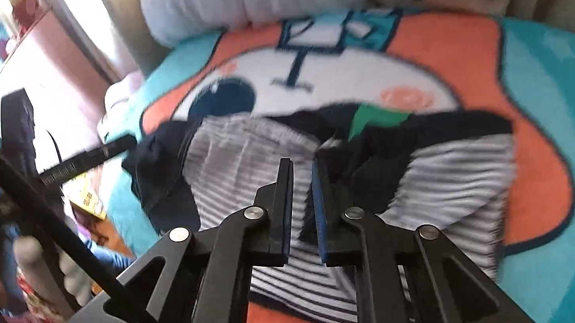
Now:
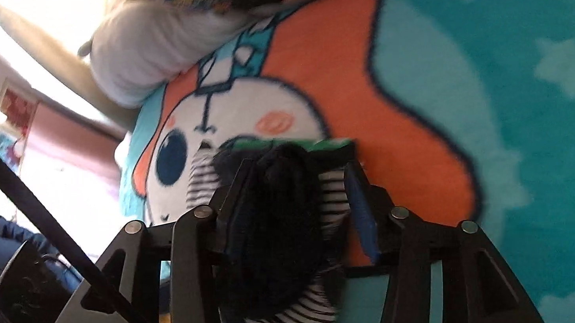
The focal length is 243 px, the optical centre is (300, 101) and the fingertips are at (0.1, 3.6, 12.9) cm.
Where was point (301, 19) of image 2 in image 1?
[428, 21]
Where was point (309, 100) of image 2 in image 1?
[450, 87]
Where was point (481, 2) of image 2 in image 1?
[570, 64]
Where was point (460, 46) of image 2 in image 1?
[558, 87]
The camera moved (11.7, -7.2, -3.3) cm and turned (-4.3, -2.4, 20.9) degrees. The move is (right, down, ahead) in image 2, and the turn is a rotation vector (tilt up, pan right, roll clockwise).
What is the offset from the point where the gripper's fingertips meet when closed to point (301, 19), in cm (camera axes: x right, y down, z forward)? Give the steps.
In image 1: (428, 21)
Lens distortion: too large to triangulate
Depth ≈ 26.7 cm
Right of the camera ≈ 0.1 cm
Down from the camera ≈ -9.4 cm
Offset = (right, down, depth) − fingertips = (0.1, -9.4, 26.7) − (0.1, 3.6, 12.9) = (0.0, -13.0, 13.8) cm
Between the fingers? no
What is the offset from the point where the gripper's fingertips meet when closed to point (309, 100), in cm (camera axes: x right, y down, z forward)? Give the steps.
In image 1: (450, 87)
Lens distortion: too large to triangulate
Depth ≈ 21.0 cm
Right of the camera = (x − centre x) × depth / focal length = (309 − 300) × 21.0 / 243 = 0.8 cm
Down from the camera = (y − centre y) × depth / focal length = (100 − 101) × 21.0 / 243 = -0.1 cm
Offset = (right, down, depth) − fingertips = (0.8, -0.1, 21.0) − (0.1, 3.6, 12.9) = (0.7, -3.7, 8.1) cm
Between the fingers? no
